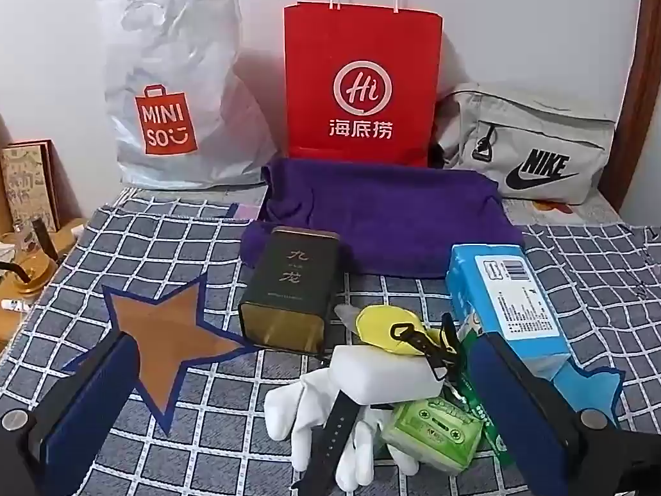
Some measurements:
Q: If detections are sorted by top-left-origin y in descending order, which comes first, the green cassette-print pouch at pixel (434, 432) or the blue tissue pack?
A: the green cassette-print pouch
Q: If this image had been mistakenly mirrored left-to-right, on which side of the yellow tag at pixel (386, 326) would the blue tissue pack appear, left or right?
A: left
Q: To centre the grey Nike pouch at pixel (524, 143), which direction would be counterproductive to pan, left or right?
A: left
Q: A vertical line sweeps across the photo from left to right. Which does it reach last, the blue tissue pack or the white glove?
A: the blue tissue pack
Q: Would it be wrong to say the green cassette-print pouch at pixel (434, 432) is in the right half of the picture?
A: no
